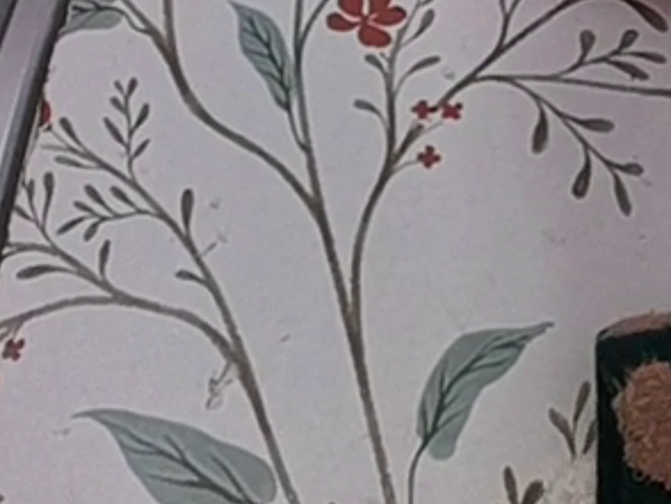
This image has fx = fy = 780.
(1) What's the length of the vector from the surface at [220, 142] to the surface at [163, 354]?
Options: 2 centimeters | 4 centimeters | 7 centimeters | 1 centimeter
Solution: 4 centimeters
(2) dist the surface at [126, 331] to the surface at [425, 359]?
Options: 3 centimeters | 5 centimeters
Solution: 5 centimeters
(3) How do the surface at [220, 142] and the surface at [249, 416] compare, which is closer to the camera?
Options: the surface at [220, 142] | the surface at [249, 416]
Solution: the surface at [249, 416]
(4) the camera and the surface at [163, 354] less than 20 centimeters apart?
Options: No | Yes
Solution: Yes
